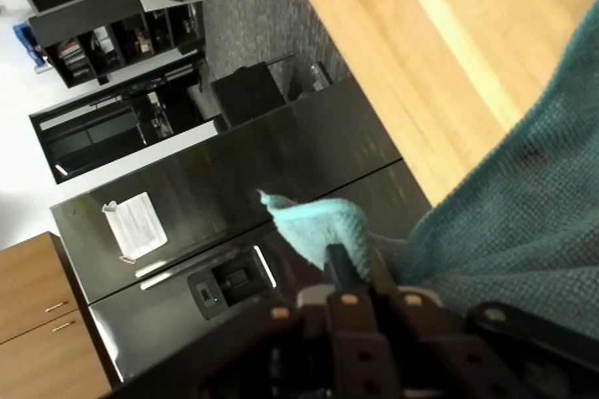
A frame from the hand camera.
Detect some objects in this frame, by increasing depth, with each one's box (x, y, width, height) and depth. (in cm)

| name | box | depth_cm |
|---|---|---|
| stainless steel refrigerator | [52, 80, 377, 300] | 206.6 |
| white paper sheet | [102, 193, 66, 70] | 206.9 |
| black office chair | [211, 53, 121, 75] | 281.6 |
| black shelf | [29, 52, 176, 131] | 523.1 |

